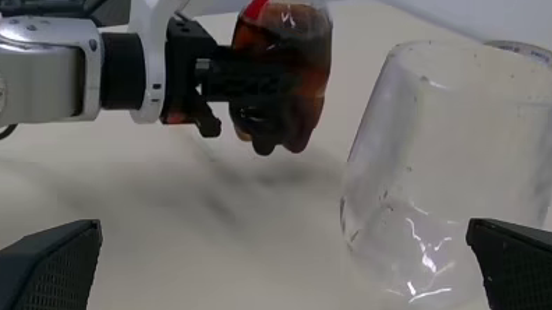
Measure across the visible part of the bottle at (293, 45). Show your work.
True span ≈ 7.0 cm
Edges: (233, 43), (330, 47)
Span in pixels = √((330 − 233)² + (47 − 43)²) = 97 px
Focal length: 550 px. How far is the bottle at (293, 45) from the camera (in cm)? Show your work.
Distance = focal length × true span ÷ span in pixels = 550 × 7.0 ÷ 97 = 39.7 cm
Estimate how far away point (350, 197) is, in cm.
21.2
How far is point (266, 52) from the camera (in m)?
0.38
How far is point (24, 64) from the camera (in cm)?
31.5
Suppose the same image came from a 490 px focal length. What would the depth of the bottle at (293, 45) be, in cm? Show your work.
Distance = focal length × true span ÷ span in pixels = 490 × 7.0 ÷ 97 = 35.4 cm
